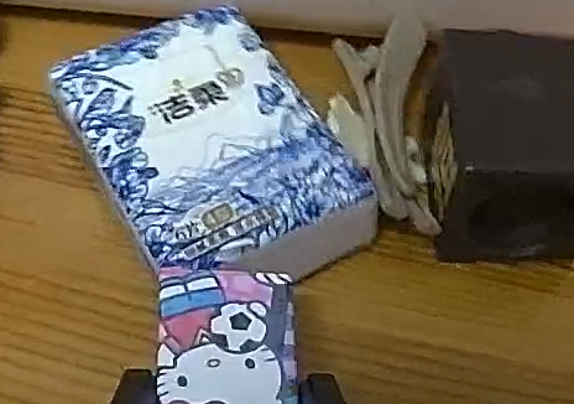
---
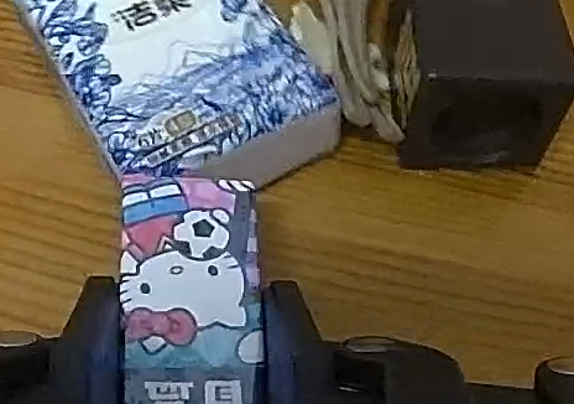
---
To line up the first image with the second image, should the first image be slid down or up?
up
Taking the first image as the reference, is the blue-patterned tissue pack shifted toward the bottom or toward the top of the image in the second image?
toward the top
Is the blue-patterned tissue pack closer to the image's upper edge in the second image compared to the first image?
yes
